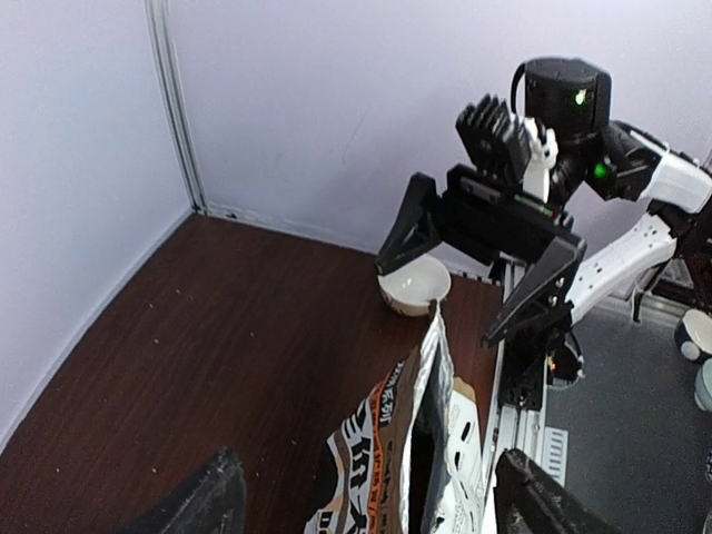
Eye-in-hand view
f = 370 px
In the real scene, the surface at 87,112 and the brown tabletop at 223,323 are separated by 45.4 cm, point to point.
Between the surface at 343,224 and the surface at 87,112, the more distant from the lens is the surface at 343,224.
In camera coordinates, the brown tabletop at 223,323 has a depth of 59.7 cm.
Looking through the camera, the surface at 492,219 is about 25.7 cm away.
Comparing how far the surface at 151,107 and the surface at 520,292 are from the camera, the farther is the surface at 151,107.
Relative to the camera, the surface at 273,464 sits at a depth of 44.1 cm.
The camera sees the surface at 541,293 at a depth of 20.7 cm.
